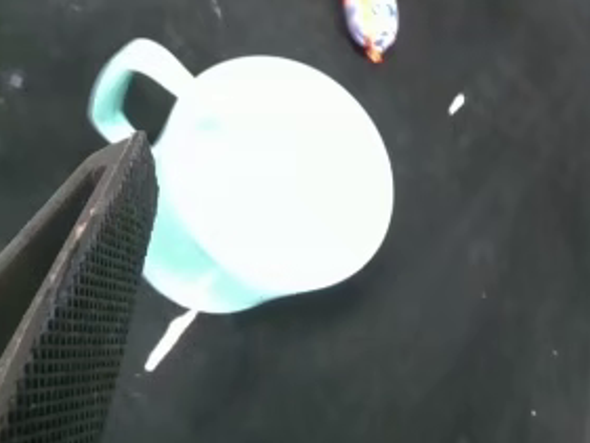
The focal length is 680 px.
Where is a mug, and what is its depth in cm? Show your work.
Location: (269, 204)
Edges: (215, 66), (294, 294)
Size in pixels = sqrt((294 - 215)**2 + (294 - 66)**2) = 241 px
True size ~ 7.6 cm
Distance = focal length * true size / size in pixels = 680 * 7.6 / 241 = 21.4 cm
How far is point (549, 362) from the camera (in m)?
0.364
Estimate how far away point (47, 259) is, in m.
0.090
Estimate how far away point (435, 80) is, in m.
0.387
